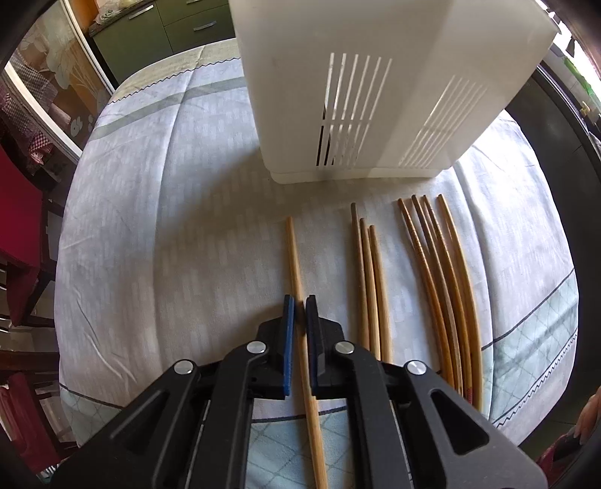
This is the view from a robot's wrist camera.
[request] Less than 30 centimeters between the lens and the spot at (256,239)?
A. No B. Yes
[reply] B. Yes
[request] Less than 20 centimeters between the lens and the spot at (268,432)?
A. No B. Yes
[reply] B. Yes
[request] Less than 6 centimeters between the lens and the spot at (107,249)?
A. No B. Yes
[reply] A. No
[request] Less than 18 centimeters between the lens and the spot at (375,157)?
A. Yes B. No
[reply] A. Yes
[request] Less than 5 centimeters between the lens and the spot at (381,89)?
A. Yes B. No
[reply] B. No
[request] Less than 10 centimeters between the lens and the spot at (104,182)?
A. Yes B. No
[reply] B. No
